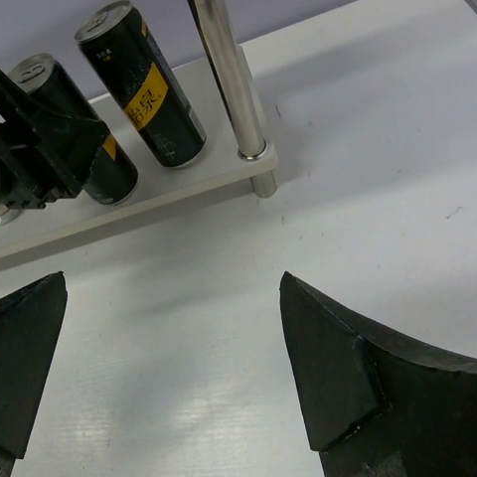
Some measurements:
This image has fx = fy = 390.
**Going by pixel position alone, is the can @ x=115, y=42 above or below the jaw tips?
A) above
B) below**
A

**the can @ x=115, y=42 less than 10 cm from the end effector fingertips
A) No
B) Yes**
A

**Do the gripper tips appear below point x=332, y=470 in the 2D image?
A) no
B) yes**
A

